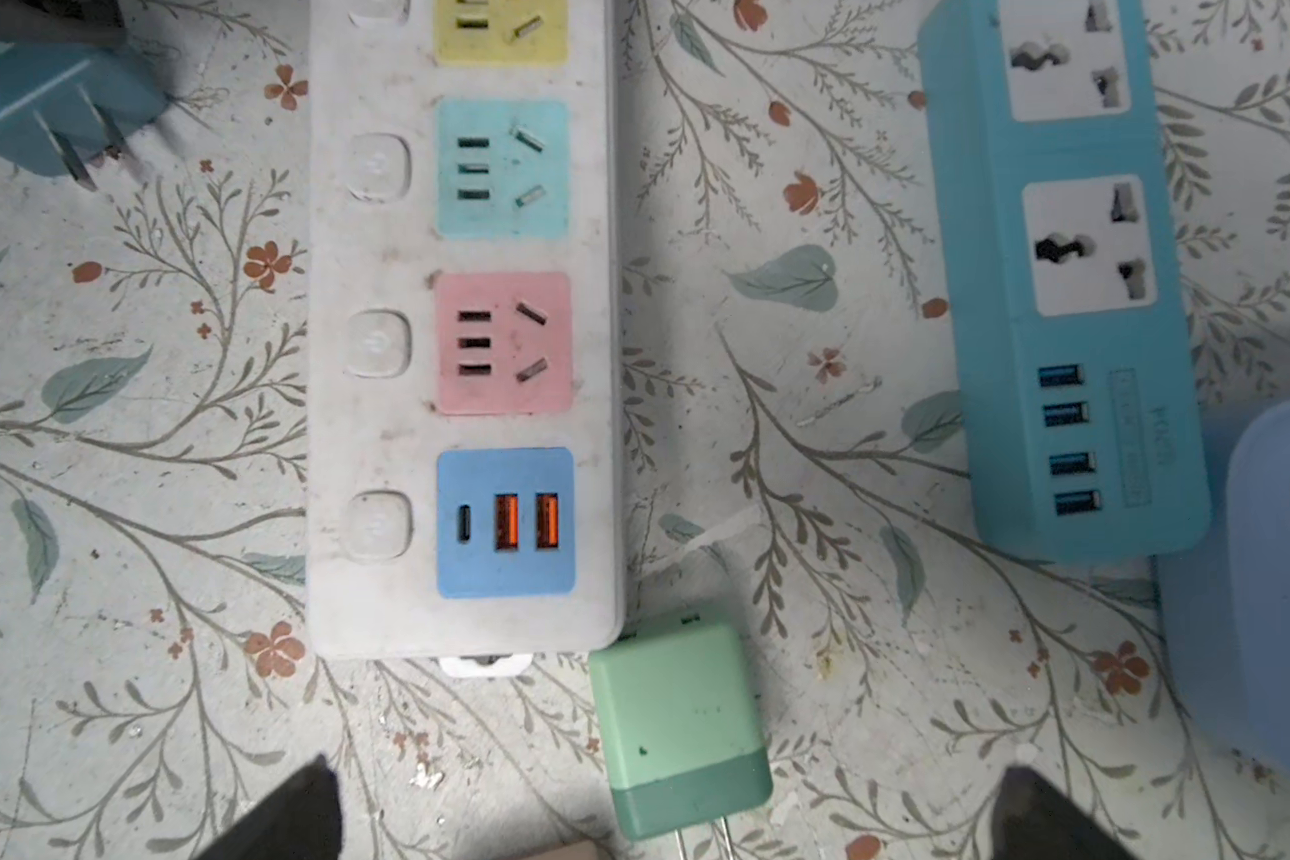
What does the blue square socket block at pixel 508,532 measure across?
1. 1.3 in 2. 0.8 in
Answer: 1. 1.3 in
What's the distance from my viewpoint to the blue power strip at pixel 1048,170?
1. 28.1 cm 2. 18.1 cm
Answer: 2. 18.1 cm
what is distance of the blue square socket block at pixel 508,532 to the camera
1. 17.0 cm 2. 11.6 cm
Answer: 1. 17.0 cm
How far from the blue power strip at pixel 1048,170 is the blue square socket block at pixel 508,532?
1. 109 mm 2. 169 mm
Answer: 2. 169 mm
